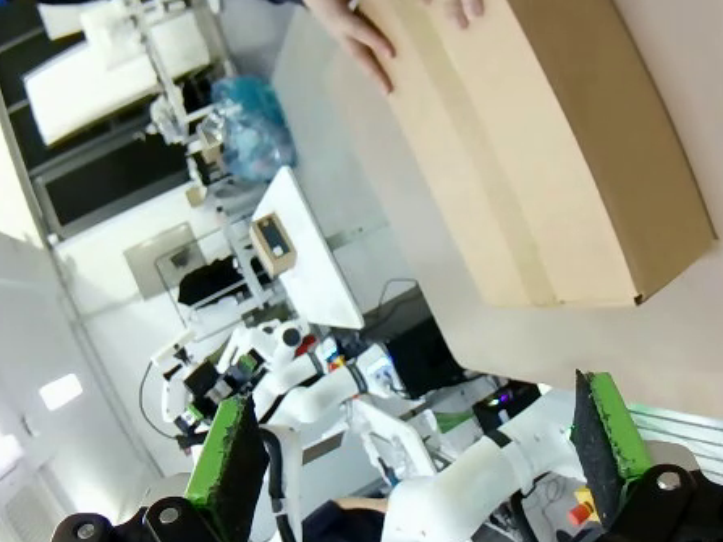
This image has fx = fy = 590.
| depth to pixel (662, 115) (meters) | 0.4 |
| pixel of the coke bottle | not in the image |
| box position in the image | (534, 139) |
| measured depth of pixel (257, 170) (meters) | 4.1 |
